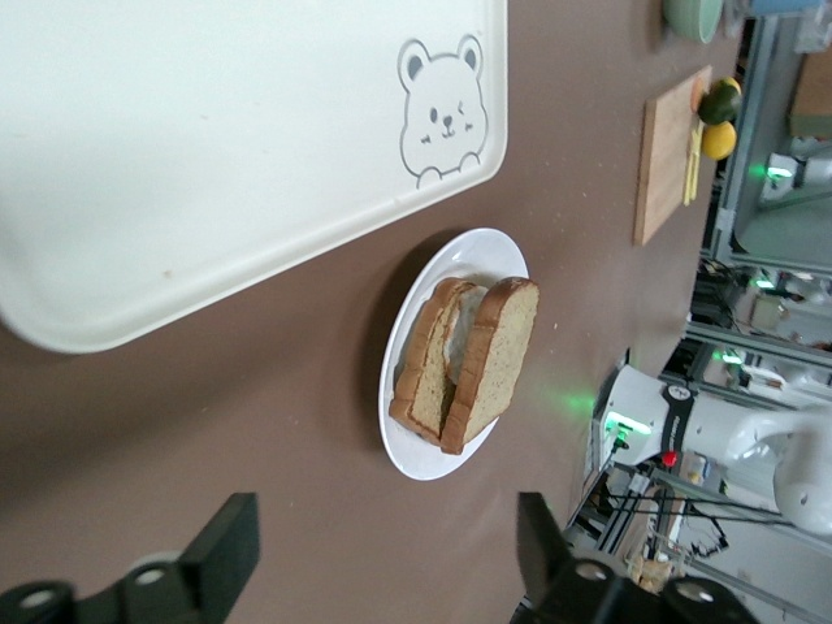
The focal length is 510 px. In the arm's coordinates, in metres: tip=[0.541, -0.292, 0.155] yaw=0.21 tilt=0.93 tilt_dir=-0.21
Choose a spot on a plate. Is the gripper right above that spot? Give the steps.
Plate: at (429, 455)
Going straight down, the gripper lands at: (162, 365)
Gap right in the image ≈ 0.191 m
Gap up in the image ≈ -0.170 m
Image right, in the arm's axes = (cos(yaw), sin(yaw)) = (cos(0.21), sin(0.21)) = (0.978, 0.208)
Image up, in the arm's axes = (-sin(yaw), cos(yaw)) = (-0.208, 0.978)
Move = gap right × image right + gap up × image up = 0.191 × (0.978, 0.208) + (-0.170) × (-0.208, 0.978) = (0.222, -0.127) m
New position = tip + move = (0.541, -0.292) + (0.222, -0.127) = (0.763, -0.419) m
Distance to move = √(0.222² + (-0.127)²) = 0.256 m
Lined up (within 0.02 m)? 0.256 ≥ 0.02, so no
